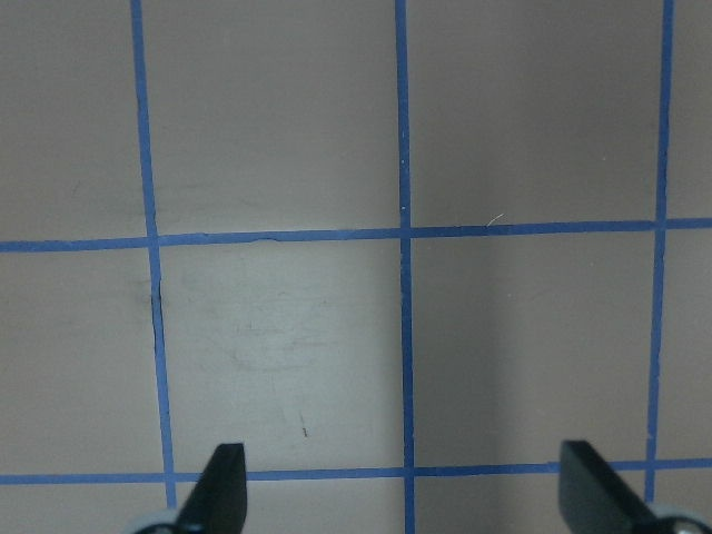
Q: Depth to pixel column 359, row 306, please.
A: 19.5 inches
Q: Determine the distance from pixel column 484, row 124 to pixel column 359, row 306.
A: 8.1 inches
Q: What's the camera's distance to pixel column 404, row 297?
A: 19.5 inches
